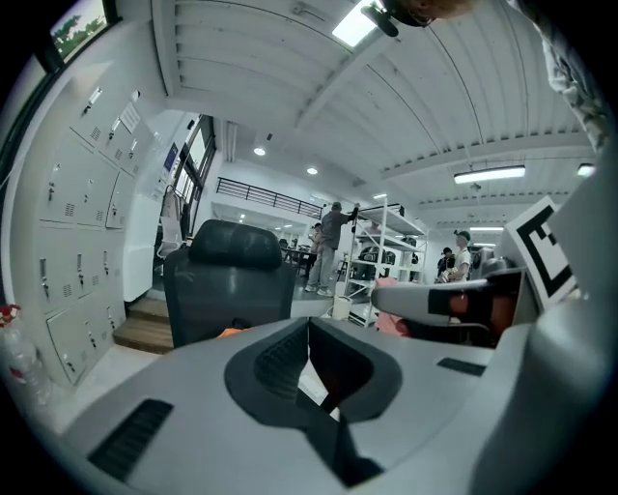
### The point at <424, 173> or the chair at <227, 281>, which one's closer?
I'd say the chair at <227, 281>.

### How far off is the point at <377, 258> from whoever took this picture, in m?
The depth is 2.058 m.

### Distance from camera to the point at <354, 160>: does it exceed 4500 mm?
no

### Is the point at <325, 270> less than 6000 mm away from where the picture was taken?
yes

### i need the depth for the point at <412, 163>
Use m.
Depth: 2.040 m.

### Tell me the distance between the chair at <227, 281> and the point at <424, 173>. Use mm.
The distance is about 3511 mm.

